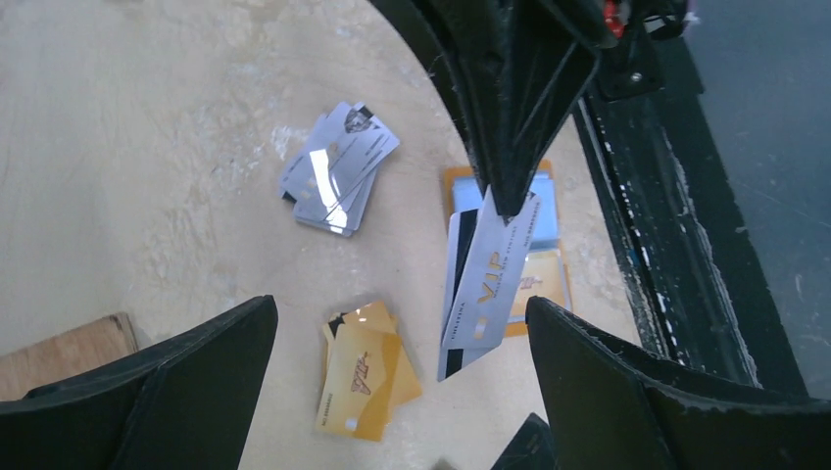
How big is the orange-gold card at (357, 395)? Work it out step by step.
Real size ≈ 8.5 cm
Opposite edges: (348, 436), (372, 329)
Apparent size = sqrt((372 - 348)^2 + (436 - 329)^2) = 110 px
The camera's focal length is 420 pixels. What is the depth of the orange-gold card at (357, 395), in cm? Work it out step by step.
Depth = focal length * real size / apparent size = 420 * 8.5 / 110 = 32.5 cm
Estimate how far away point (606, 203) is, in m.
0.41
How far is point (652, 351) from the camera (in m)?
0.39
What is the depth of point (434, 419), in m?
0.36
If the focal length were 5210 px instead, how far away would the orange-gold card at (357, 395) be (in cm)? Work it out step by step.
Depth = focal length * real size / apparent size = 5210 * 8.5 / 110 = 402.6 cm
